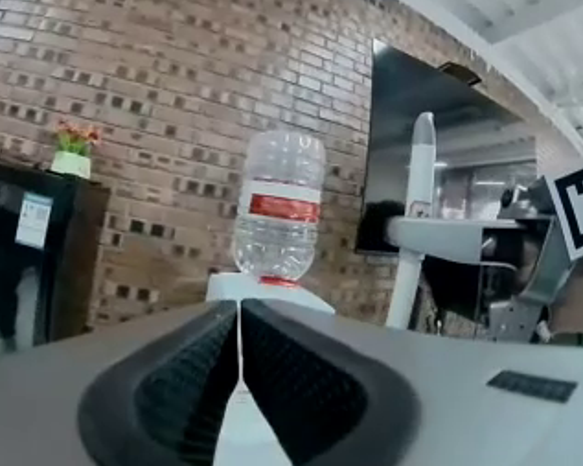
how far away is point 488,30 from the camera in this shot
203.8 cm
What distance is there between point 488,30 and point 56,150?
355.3 cm
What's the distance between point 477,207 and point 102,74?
168.8 cm
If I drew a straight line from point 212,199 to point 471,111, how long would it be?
122.7 cm
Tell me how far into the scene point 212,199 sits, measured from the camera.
107.2 cm
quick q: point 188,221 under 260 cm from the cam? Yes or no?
Yes
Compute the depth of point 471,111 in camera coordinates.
111.3 cm
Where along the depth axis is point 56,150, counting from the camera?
77.8 cm
